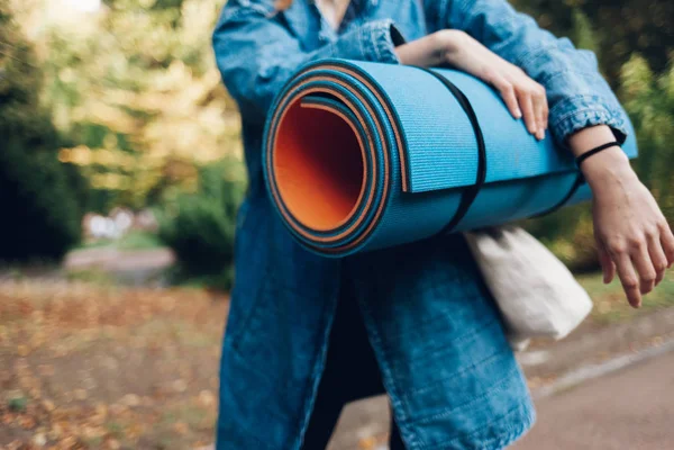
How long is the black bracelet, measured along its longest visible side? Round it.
6 centimeters

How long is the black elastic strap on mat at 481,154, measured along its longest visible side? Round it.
17 centimeters

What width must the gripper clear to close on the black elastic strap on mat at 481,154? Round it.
1 centimeter

